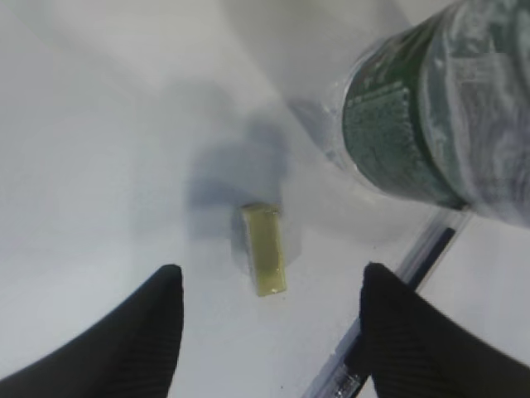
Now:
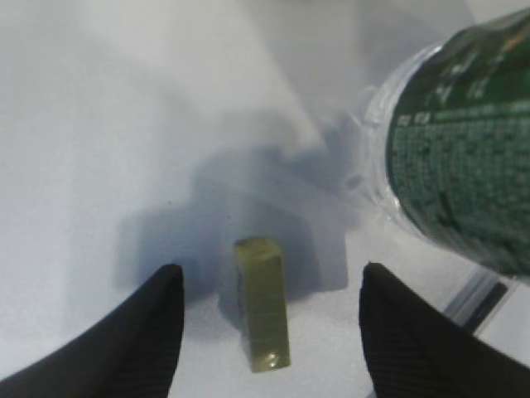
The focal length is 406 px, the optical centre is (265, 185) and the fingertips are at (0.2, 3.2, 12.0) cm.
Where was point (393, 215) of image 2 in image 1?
[358, 179]
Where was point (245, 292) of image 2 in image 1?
[250, 240]
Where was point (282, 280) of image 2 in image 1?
[277, 228]
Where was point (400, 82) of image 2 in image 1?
[349, 77]
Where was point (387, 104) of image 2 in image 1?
[342, 94]
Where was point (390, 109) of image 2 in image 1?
[343, 97]
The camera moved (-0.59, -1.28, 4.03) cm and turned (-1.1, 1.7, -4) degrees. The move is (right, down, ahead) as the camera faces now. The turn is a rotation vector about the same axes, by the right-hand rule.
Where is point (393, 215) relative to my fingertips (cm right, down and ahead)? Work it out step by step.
Same point in image 1: (358, 179)
Lens distortion: small
Corrected for the turn = (358, 179) rotated by (1.1, -1.7, 4) degrees = (346, 177)
Parallax in x = 346 - 393 = -47 px
Pixels from centre = 346 - 265 = 81 px
Depth = (focal length · move right - pixels from centre · move ahead) / parallax = (406 · (-0.59) - 81 · 4.03) / (-47) = (-239.54 - 326.43) / (-47) = -565.97 / (-47) = 12.0 cm
Right of the camera = (x - centre x) · depth / focal length = (393 - 265) · 12.0 / 406 = 3.8 cm
Down from the camera = (y - centre y) · depth / focal length = (215 - 185) · 12.0 / 406 = 0.9 cm
Offset = (right, down, depth) - fingertips = (3.8, 0.9, 12.0) - (0.2, 3.2, 12.0) = (3.6, -2.3, 0.0) cm
Would closing now pinch that exact spot? no
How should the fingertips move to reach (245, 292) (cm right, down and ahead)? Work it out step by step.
Same point in image 1: (250, 240)
Lens distortion: small
Corrected for the turn = (250, 240) rotated by (1.1, -1.7, 4) degrees = (234, 231)
Parallax in y = 231 - 292 = -61 px
Pixels from centre = 231 - 185 = 46 px
Depth = (focal length · move down - pixels from centre · move ahead) / parallax = (406 · (-1.28) - 46 · 4.03) / (-61) = (-519.68 - 185.38) / (-61) = -705.06 / (-61) = 11.6 cm
Right of the camera = (x - centre x) · depth / focal length = (245 - 265) · 11.6 / 406 = -0.6 cm
Down from the camera = (y - centre y) · depth / focal length = (292 - 185) · 11.6 / 406 = 3.1 cm
Offset = (right, down, depth) - fingertips = (-0.6, 3.1, 11.6) - (0.2, 3.2, 12.0) = (-0.8, -0.1, -0.4) cm
Would closing now pinch that exact spot? yes
